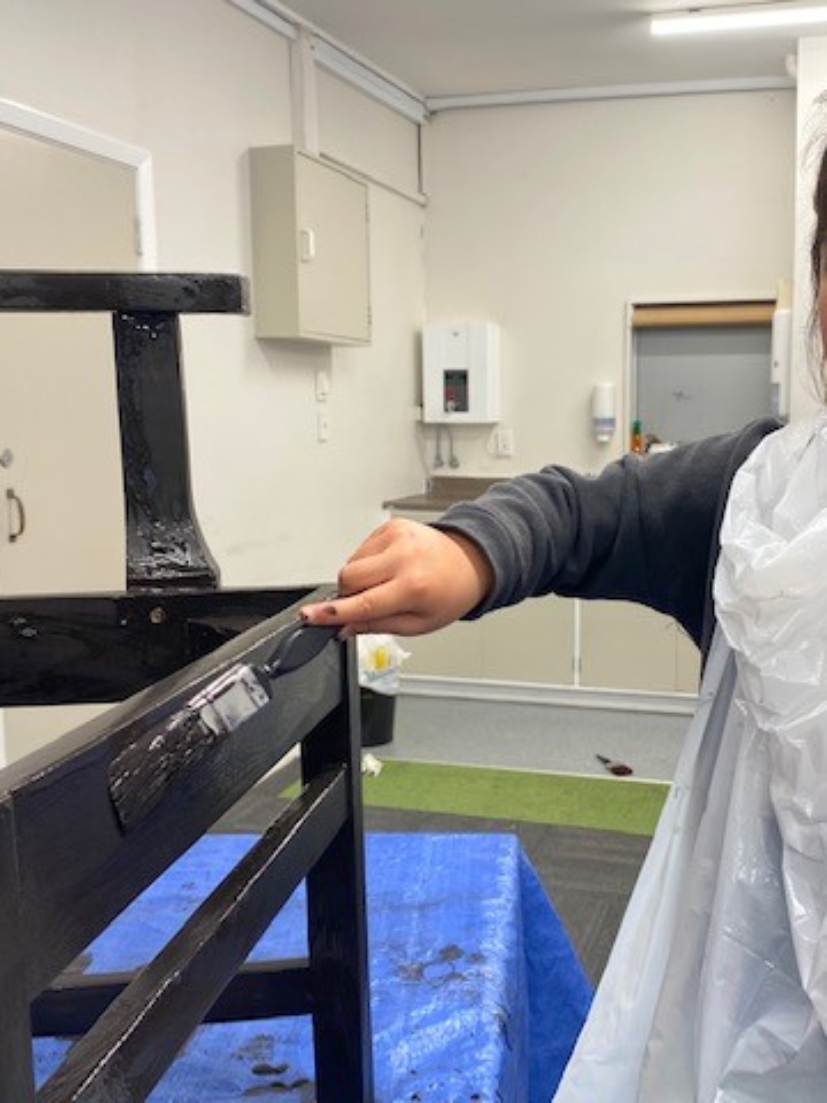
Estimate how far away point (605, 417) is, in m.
4.535
